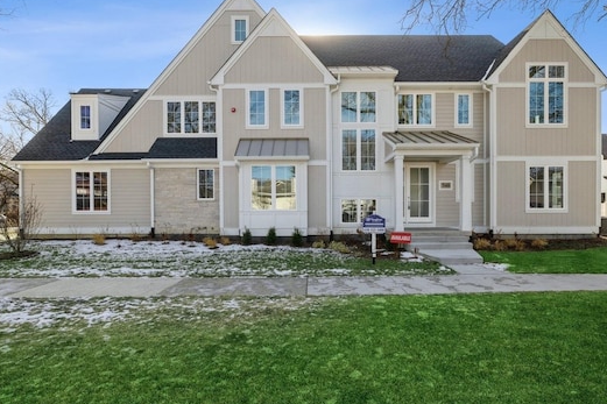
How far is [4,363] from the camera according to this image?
4.33 m

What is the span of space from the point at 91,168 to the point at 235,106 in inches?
291

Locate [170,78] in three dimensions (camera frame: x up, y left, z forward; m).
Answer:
(5.70, 6.11, 16.32)

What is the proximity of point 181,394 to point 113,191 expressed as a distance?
14.9 m

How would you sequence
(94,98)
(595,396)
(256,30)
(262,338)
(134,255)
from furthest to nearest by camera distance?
(94,98) → (256,30) → (134,255) → (262,338) → (595,396)

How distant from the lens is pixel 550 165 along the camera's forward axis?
14.5m

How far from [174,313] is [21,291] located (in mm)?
4084

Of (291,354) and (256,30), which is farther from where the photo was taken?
(256,30)

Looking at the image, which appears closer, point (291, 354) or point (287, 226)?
point (291, 354)

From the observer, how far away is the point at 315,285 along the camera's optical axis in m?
7.89

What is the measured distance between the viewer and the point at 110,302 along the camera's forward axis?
6.83 meters

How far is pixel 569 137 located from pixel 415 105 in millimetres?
6268

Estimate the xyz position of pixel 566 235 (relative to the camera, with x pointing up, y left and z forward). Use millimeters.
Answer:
(-1354, -10725, 14545)

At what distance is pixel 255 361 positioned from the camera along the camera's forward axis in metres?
4.27

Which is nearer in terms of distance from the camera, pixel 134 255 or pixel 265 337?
pixel 265 337

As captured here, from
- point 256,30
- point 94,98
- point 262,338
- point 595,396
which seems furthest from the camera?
point 94,98

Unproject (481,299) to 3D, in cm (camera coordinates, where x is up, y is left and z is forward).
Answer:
(-180, -330, 669)

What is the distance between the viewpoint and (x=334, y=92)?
14.8 metres

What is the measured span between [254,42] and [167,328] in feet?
40.4

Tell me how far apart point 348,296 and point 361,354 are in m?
2.62

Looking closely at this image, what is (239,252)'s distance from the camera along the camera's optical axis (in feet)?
41.3

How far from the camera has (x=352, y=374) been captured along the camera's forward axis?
13.0ft

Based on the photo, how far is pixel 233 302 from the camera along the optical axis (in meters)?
6.72
